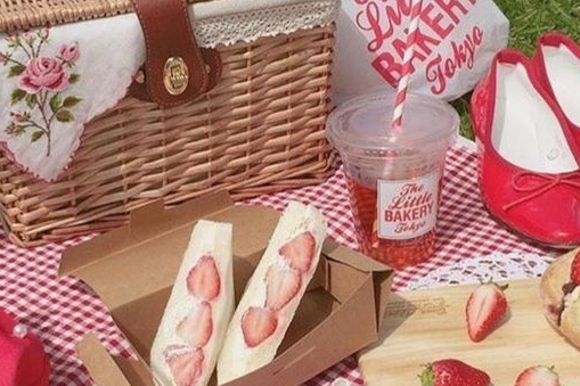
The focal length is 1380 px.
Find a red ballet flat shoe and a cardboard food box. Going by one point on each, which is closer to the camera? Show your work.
Red ballet flat shoe: at (528, 157), depth ≈ 101.6 cm
Cardboard food box: at (146, 296), depth ≈ 85.4 cm
Comparison: 85.4 < 101.6
Closer: cardboard food box
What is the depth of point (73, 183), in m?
0.971
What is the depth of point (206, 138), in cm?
99.4
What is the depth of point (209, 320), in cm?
82.4
